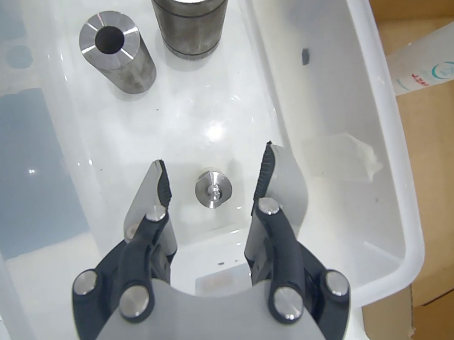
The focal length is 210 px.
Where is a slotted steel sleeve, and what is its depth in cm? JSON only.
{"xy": [117, 58], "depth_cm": 12.6}
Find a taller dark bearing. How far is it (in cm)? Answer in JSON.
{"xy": [188, 4], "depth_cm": 10.9}
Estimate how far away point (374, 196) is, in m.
0.108
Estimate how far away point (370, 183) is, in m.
0.109
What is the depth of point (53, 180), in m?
0.173
